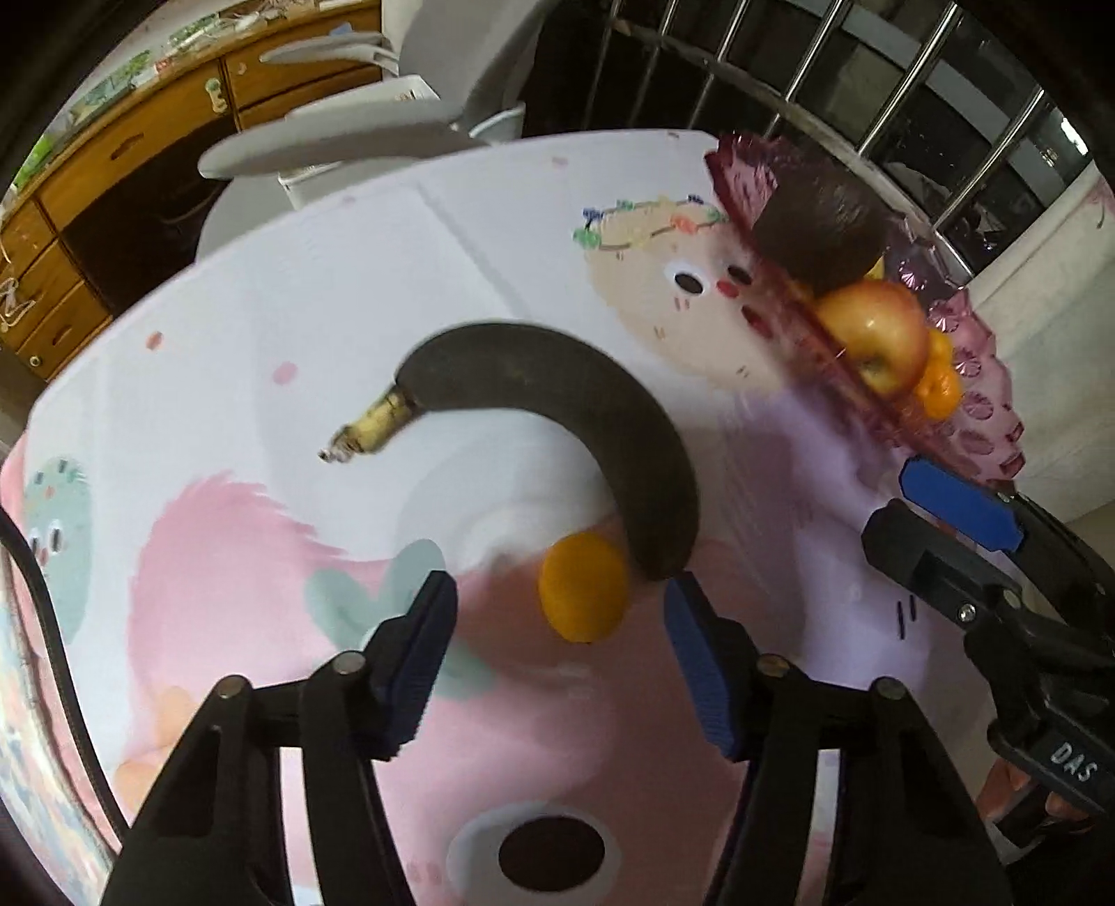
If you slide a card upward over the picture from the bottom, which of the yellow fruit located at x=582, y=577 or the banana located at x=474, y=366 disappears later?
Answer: the banana
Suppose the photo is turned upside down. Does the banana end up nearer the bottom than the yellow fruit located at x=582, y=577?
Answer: yes
